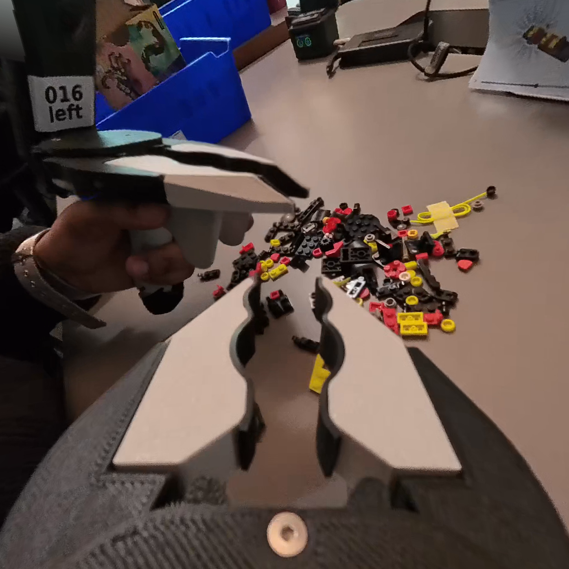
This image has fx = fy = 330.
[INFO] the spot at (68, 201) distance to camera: 61.3 centimetres
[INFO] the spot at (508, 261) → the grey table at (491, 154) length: 12.7 centimetres
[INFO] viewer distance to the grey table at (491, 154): 29.6 centimetres
